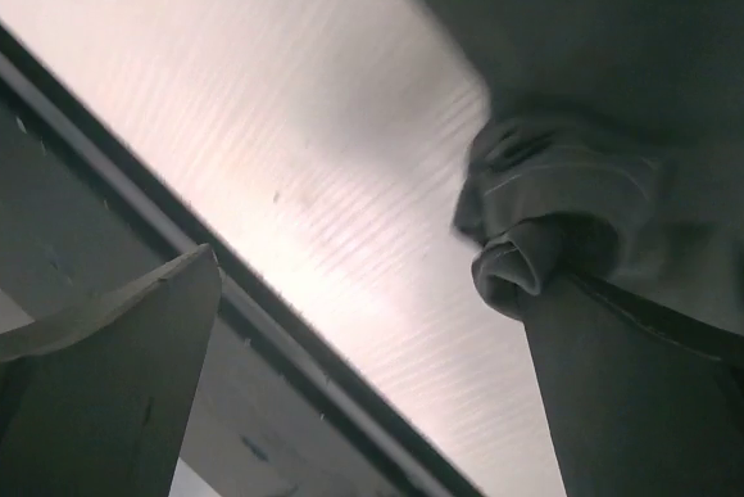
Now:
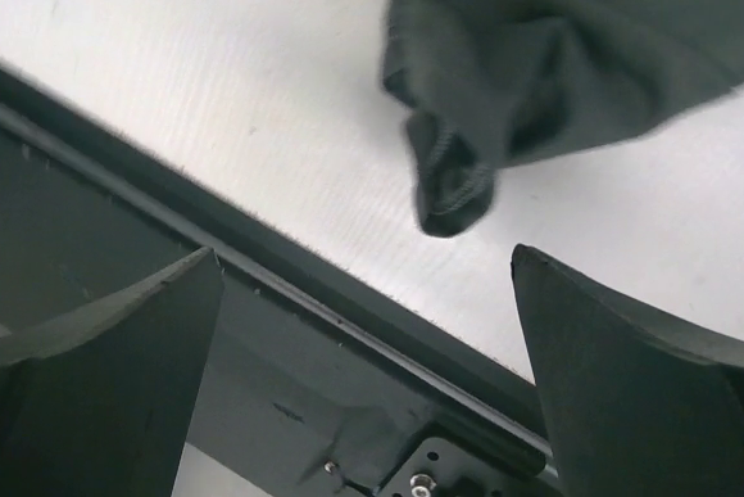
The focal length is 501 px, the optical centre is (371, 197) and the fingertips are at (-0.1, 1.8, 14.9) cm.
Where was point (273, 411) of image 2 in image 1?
[240, 444]
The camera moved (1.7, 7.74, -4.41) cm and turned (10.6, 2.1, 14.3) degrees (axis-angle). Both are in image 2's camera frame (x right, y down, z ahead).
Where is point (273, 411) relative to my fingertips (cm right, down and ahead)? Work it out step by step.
Match in image 1: (240, 444)
Lens distortion: small
With the camera's turn undone = (240, 444) rotated by (-10.6, -2.1, -14.3) degrees = (289, 607)
Disparity in y = 607 - 411 = 196 px
Pixels from centre = 607 - 197 = 410 px
Depth = (focal length · move down - pixels from centre · move ahead) / disparity = (501 · 7.74 - 410 · (-4.41)) / 196 = (3877.74 - (-1808.1)) / 196 = 5685.84 / 196 = 29.0 cm
Right of the camera = (x - centre x) · depth / focal length = (273 - 371) · 29.0 / 501 = -5.7 cm
Down from the camera = (y - centre y) · depth / focal length = (411 - 197) · 29.0 / 501 = 12.4 cm
Offset = (right, down, depth) - fingertips = (-5.7, 12.4, 29.0) - (-0.1, 1.8, 14.9) = (-5.6, 10.6, 14.1) cm
Is that point where the fingertips would close? no
